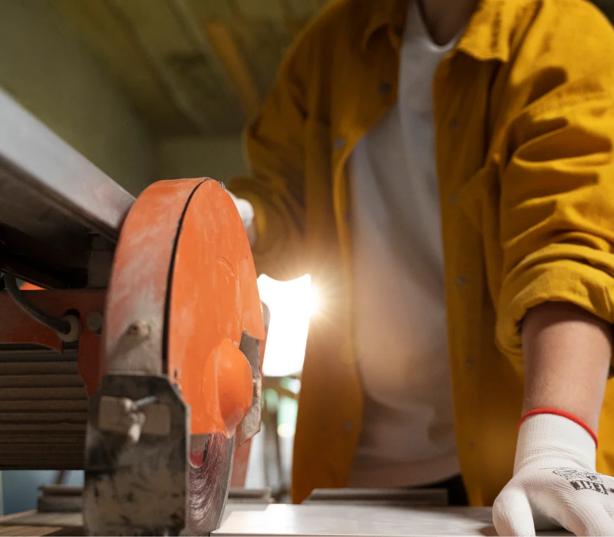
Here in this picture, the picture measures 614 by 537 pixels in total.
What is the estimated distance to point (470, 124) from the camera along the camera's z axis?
1083mm

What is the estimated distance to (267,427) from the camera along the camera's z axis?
3688 millimetres

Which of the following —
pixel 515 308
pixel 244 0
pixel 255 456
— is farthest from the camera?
pixel 255 456

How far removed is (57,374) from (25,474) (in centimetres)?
80

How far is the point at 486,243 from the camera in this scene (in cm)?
105

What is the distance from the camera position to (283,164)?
1398 millimetres

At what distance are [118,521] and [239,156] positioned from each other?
478cm

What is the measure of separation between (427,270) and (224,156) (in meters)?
4.05

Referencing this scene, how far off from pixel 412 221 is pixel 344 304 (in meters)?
0.22

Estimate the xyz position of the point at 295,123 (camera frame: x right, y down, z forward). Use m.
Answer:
(-0.03, -0.33, 1.38)

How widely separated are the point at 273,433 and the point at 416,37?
113 inches

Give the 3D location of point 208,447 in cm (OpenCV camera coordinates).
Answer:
(-10, 18, 62)

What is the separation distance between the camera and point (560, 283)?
2.61ft

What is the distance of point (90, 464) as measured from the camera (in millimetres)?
437

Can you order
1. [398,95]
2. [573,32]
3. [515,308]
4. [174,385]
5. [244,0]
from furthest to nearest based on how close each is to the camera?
1. [244,0]
2. [398,95]
3. [573,32]
4. [515,308]
5. [174,385]

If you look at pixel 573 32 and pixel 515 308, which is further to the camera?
pixel 573 32

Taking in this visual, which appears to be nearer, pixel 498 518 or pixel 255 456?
pixel 498 518

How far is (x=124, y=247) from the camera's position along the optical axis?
1.62 ft

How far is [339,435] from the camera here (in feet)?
4.04

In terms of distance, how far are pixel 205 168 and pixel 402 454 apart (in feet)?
13.6

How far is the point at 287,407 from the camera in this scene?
15.7ft

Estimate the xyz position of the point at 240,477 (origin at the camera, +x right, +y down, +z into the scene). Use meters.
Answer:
(-0.14, 0.44, 1.28)
